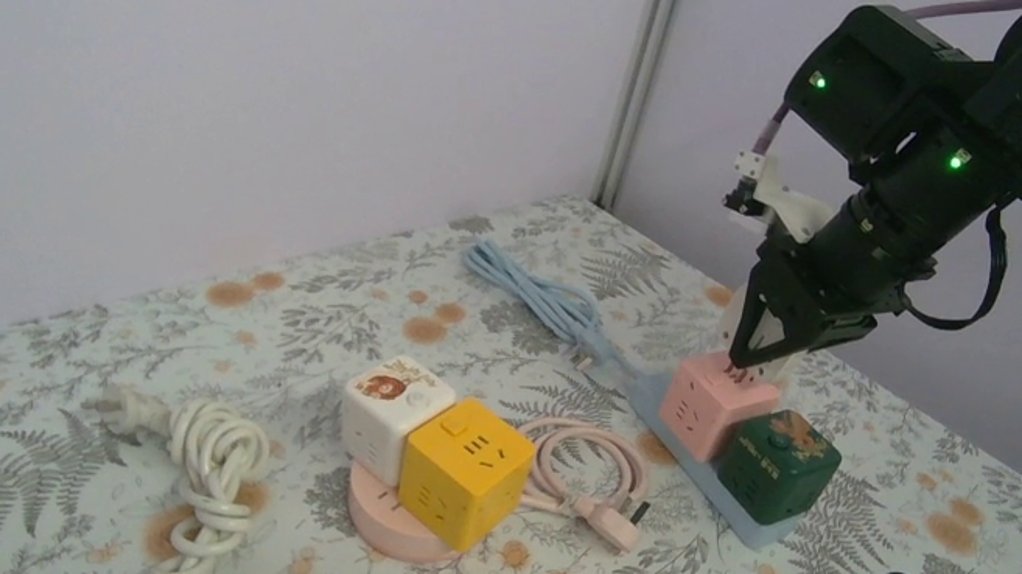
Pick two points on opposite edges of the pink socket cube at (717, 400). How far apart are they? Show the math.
Real span ≈ 6.2 cm
Edge pixels: (684, 360), (736, 424)
Span in the image = √((736 - 684)² + (424 - 360)²) = 82 px
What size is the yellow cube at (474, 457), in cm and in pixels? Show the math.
Real span ≈ 8.2 cm
Edge pixels: (419, 521), (505, 422)
Span in the image = √((505 - 419)² + (521 - 422)²) = 131 px
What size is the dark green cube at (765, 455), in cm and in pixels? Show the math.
Real span ≈ 7.6 cm
Edge pixels: (737, 429), (814, 502)
Span in the image = √((814 - 737)² + (502 - 429)²) = 106 px
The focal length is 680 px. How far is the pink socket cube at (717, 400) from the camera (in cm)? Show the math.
Distance from the camera = focal length · real span / span in the image = 680 · 6.2 / 82 = 51.4 cm
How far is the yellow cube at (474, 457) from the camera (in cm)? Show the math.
Distance from the camera = focal length · real span / span in the image = 680 · 8.2 / 131 = 42.6 cm
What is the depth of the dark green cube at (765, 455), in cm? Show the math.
Distance from the camera = focal length · real span / span in the image = 680 · 7.6 / 106 = 48.8 cm
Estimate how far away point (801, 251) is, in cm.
42.6
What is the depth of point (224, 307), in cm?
59.9
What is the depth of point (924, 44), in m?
0.346
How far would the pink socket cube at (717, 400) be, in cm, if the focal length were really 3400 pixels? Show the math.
Distance from the camera = focal length · real span / span in the image = 3400 · 6.2 / 82 = 257.1 cm
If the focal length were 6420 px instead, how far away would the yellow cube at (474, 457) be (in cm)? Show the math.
Distance from the camera = focal length · real span / span in the image = 6420 · 8.2 / 131 = 401.9 cm
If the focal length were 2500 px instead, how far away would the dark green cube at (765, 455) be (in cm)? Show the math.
Distance from the camera = focal length · real span / span in the image = 2500 · 7.6 / 106 = 179.2 cm
